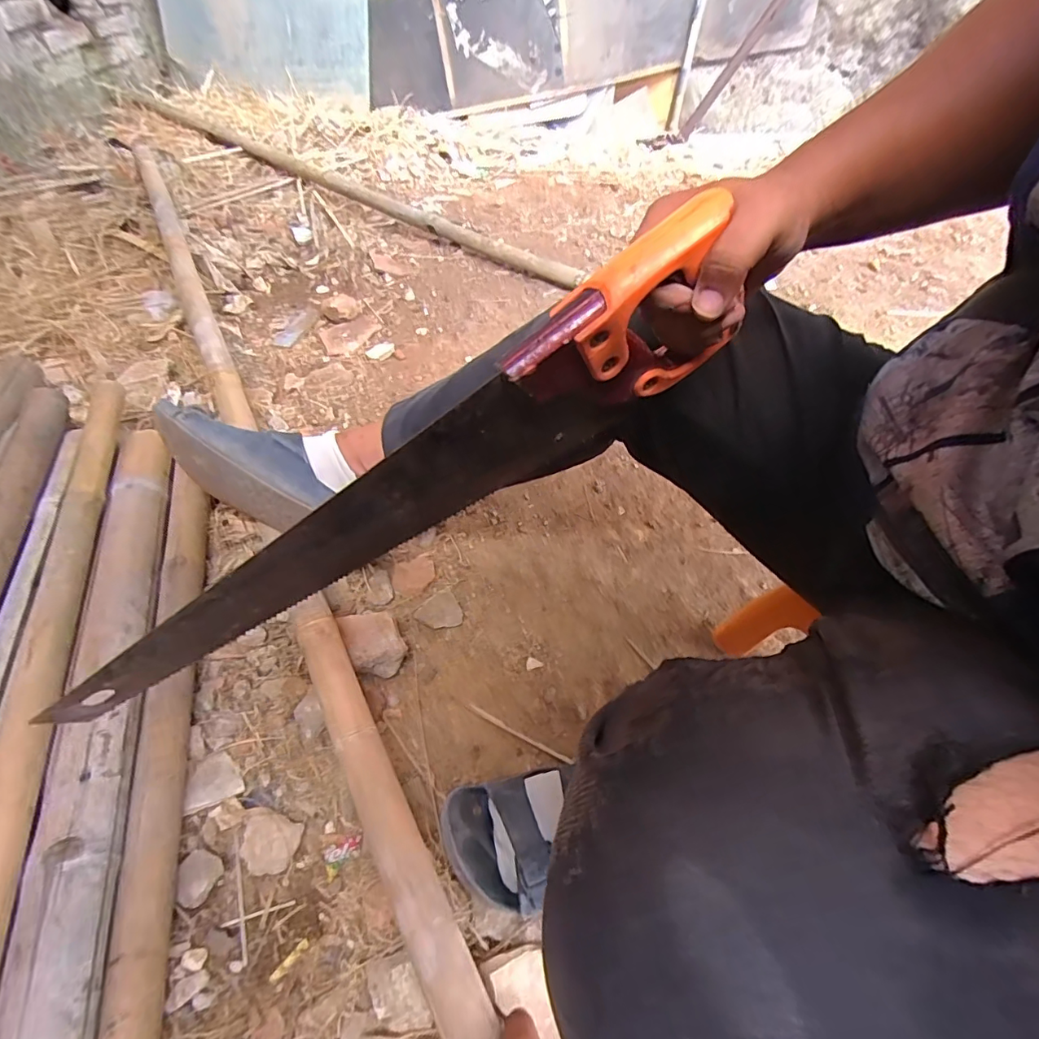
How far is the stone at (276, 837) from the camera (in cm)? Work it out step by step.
Endpoints: (261, 807), (261, 876)
True span ~ 6.5 cm
Span in the image = 876 - 807 = 69 px
Focal length ~ 500 px
Distance = focal length * true span / span in the image = 500 * 6.5 / 69 = 47.1 cm
